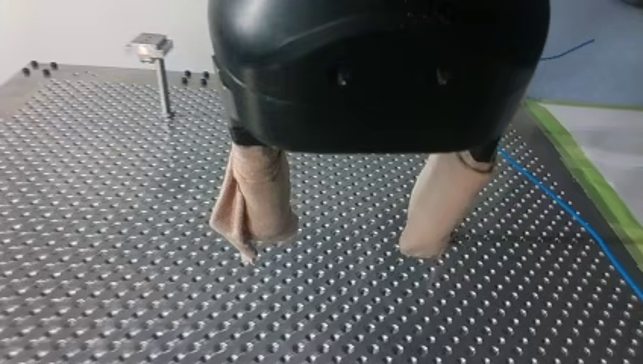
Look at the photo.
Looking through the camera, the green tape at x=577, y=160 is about 658 millimetres away.
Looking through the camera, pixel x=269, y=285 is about 417 millimetres away.
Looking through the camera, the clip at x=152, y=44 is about 549 millimetres away.
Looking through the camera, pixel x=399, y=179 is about 577 millimetres away.
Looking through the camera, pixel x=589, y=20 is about 1089 millimetres away.
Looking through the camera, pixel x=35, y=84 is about 698 millimetres away.
